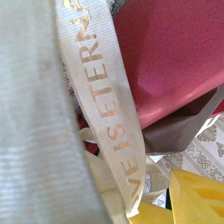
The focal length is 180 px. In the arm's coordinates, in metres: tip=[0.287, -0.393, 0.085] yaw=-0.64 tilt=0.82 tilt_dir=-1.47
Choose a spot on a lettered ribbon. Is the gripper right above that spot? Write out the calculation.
Lettered ribbon: at (110, 107)
Where the gripper would land: (125, 178)
Offset right in the image: about 0.009 m (measured in the arm's xy plane; from this camera angle, the point appears left of the landing spot)
Offset up in the image: about 0.034 m
Image right, in the arm's axes = (cos(yaw), sin(yaw)) = (cos(-0.64), sin(-0.64)) = (0.802, -0.597)
Image up, in the arm's axes = (-sin(yaw), cos(yaw)) = (0.597, 0.802)
Move = offset right * image right + offset up * image up = 0.009 * (0.802, -0.597) + 0.034 * (0.597, 0.802) = (0.028, 0.022) m
Goal = tip + move = (0.287, -0.393) + (0.028, 0.022) = (0.315, -0.371) m
Distance to move = sqrt(0.028^2 + 0.022^2) = 0.036 m
Lined up (within 0.02 m)? 0.036 >= 0.02, so no
